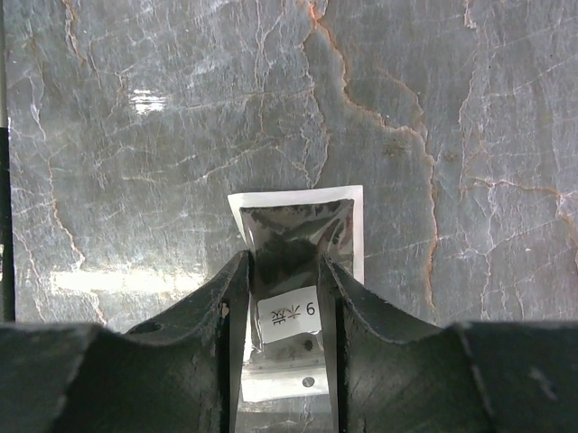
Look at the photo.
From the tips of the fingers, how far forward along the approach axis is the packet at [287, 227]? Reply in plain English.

To be level with the packet at [287, 227], the gripper must still advance 1.2 cm.

